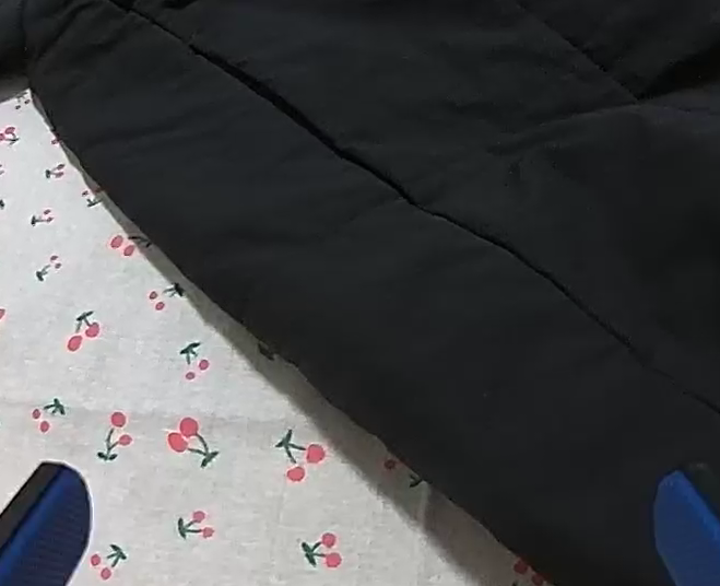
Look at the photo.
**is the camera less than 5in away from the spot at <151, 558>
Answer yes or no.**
no

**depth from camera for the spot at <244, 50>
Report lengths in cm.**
26.5cm

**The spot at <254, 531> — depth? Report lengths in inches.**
7.4in

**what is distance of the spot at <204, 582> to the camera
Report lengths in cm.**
18.0cm

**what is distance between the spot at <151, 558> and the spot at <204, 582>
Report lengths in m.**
0.019m

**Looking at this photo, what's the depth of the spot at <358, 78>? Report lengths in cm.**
25.0cm

